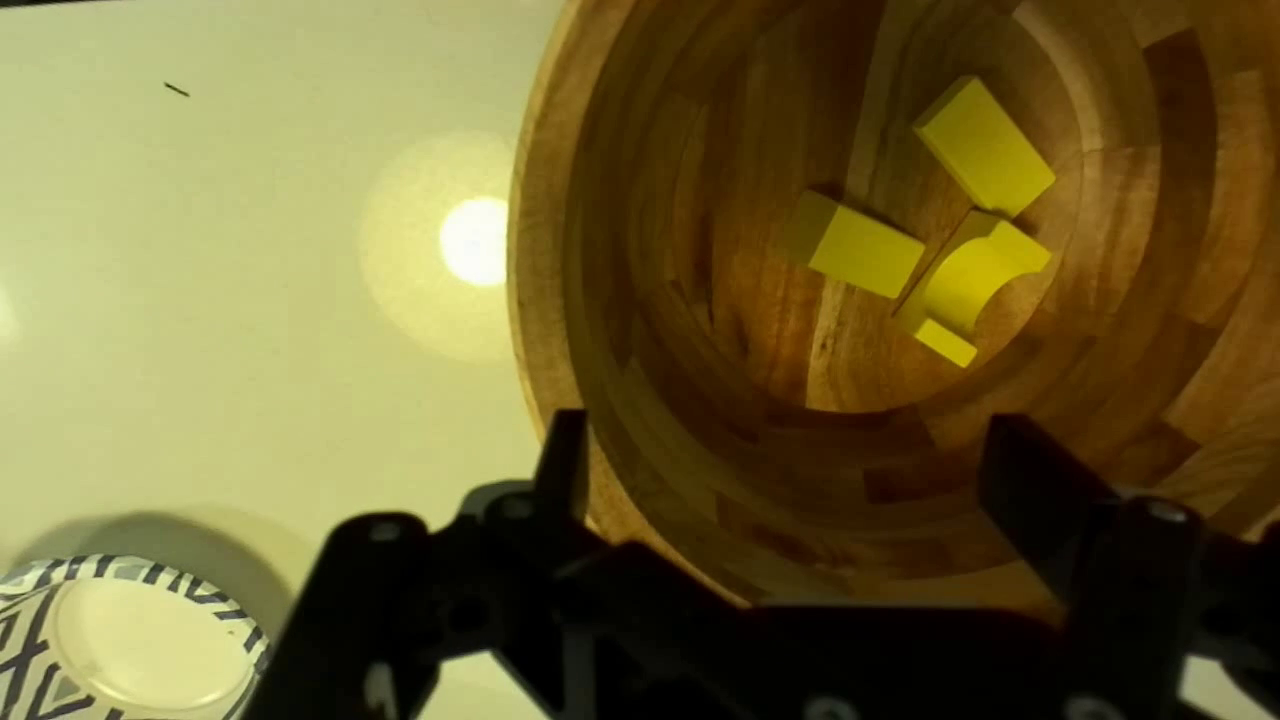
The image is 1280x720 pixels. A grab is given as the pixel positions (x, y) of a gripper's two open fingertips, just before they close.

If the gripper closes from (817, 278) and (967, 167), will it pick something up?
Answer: No

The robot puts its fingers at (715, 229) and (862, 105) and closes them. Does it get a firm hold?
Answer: No

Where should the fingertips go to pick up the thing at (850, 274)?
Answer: [[819, 295], [873, 191]]

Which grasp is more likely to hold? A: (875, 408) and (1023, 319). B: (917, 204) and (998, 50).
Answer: B

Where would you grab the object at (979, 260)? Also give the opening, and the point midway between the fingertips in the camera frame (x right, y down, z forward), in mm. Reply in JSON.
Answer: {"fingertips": [[922, 207], [1065, 249]], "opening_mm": 72, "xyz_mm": [156, -60, 328]}

